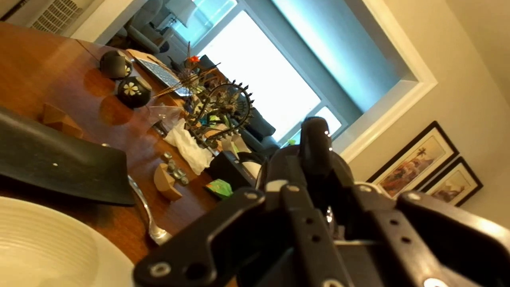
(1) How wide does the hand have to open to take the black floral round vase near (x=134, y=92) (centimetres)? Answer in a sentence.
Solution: My estimate is 7.0 cm.
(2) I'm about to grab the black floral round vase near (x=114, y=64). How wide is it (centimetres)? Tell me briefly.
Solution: About 7.5 cm.
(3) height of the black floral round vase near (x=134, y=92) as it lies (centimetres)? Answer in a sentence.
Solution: It's 5.6 cm tall.
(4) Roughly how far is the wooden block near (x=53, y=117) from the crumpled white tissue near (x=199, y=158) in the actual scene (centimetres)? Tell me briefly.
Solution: 35.6 cm or so.
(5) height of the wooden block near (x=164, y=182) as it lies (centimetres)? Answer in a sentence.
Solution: Its top is 2.6 cm up.
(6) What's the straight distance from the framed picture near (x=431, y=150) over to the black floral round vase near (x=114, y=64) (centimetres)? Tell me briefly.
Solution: Approximately 257.8 cm.
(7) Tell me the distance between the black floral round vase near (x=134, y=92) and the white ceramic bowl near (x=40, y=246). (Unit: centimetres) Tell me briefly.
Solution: Roughly 45.3 cm.
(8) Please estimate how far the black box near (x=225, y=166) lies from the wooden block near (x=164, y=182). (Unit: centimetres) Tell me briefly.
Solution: Looks like 25.7 cm.
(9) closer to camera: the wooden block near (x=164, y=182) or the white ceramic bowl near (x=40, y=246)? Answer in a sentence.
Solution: The nearer one is the white ceramic bowl.
